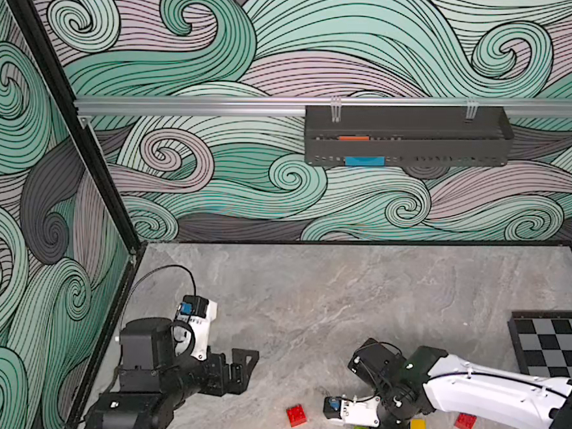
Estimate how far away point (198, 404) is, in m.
0.94
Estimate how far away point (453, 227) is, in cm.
123.8
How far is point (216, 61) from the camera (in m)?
0.92
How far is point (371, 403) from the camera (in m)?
0.78
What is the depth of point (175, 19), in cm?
86.0
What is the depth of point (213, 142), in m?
1.05
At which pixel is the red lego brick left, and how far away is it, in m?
(296, 415), 0.911 m
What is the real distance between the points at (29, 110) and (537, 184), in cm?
109.0
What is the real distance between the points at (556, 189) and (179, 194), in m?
0.93
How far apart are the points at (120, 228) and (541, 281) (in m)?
1.06
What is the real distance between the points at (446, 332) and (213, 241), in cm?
65.0
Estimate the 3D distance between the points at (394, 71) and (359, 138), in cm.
14.4
